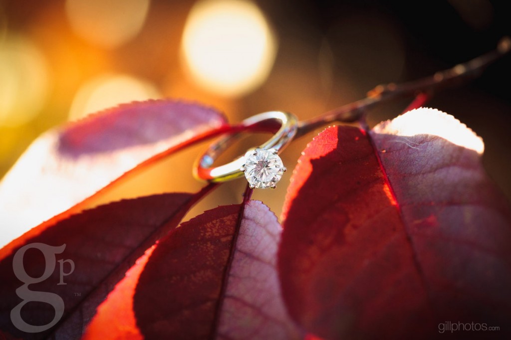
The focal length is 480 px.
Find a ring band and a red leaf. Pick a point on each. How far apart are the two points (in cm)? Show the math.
Ring band: at (240, 162), depth ≈ 7.9 cm
Red leaf: at (206, 282), depth ≈ 6.5 cm
Offset across the image ≈ 1.7 cm
Depth offset = 7.9 - 6.5 = 1.4 cm
Total distance = √(offset across the image² + depth offset²) = √(1.7² + 1.4²) = 2.2 cm
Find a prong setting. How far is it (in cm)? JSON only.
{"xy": [262, 168], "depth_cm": 7.7}
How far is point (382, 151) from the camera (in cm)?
6.9
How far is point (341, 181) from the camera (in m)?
0.064
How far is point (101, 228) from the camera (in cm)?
7.9
